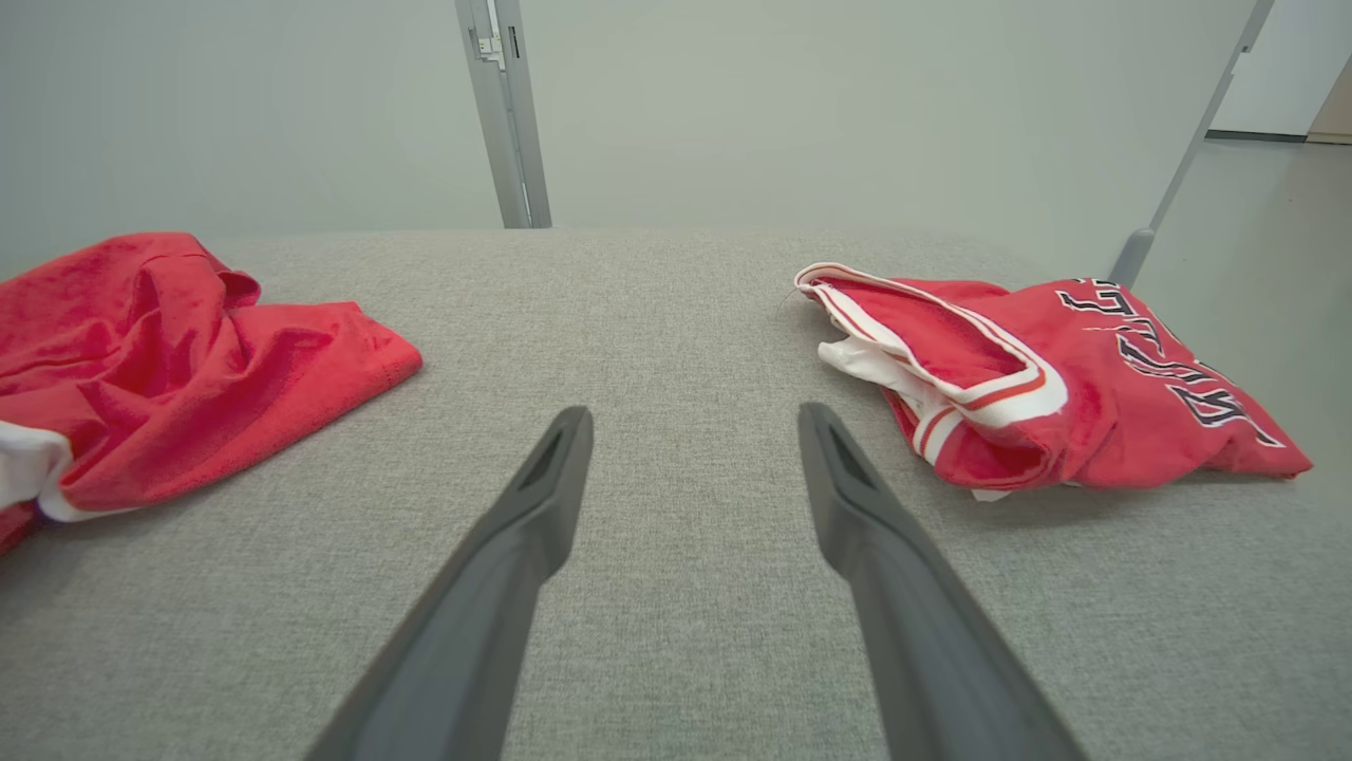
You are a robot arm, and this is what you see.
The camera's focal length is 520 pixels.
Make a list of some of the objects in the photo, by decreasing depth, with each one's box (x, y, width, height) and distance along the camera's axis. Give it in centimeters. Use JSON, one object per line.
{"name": "red cloth", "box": [0, 233, 421, 317], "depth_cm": 22.6}
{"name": "red cloth", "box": [795, 263, 517, 228], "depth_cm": 20.1}

